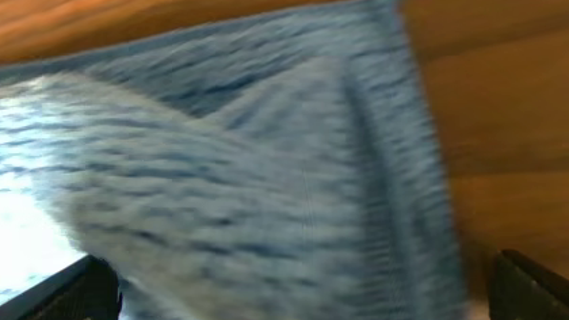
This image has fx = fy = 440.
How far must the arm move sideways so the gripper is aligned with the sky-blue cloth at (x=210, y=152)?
22 millimeters to the left

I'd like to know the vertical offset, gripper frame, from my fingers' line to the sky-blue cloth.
19 millimeters up

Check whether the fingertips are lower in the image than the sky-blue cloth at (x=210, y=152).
yes

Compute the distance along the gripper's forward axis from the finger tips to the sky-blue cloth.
24 millimeters

